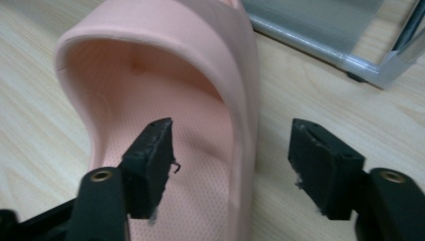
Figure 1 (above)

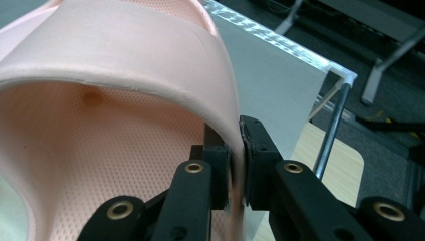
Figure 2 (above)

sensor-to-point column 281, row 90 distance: 0.243 m
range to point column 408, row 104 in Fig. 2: 1.288 m
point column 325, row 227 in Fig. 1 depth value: 0.124 m
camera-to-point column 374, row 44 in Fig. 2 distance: 1.537 m
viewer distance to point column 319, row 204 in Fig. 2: 0.052 m
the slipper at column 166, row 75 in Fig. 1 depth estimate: 0.164 m
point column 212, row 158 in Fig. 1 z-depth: 0.141 m
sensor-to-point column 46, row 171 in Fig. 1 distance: 0.153 m
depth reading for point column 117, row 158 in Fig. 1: 0.139 m
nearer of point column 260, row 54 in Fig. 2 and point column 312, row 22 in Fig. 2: point column 260, row 54 in Fig. 2
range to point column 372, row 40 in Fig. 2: 1.560 m
